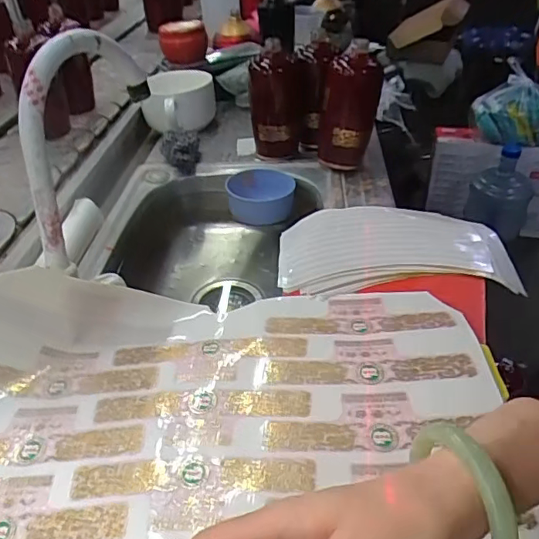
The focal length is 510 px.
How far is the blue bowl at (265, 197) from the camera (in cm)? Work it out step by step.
Edges: (225, 186), (296, 186)
True span ≈ 11.4 cm
Apparent span = 296 − 225 = 71 px
Depth = focal length × true span ÷ apparent span = 510 × 11.4 ÷ 71 = 81.9 cm
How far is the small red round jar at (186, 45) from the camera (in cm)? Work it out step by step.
Edges: (158, 41), (207, 41)
True span ≈ 10.2 cm
Apparent span = 207 − 158 = 49 px
Depth = focal length × true span ÷ apparent span = 510 × 10.2 ÷ 49 = 106.2 cm
